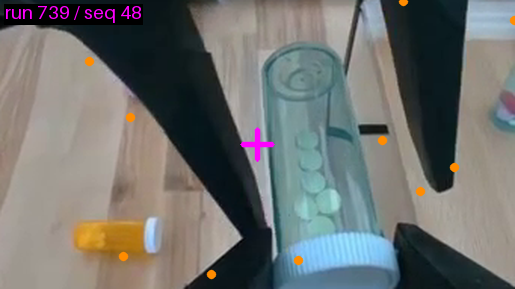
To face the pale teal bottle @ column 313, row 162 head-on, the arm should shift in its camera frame up.
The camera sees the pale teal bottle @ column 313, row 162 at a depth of 4.5 inches.
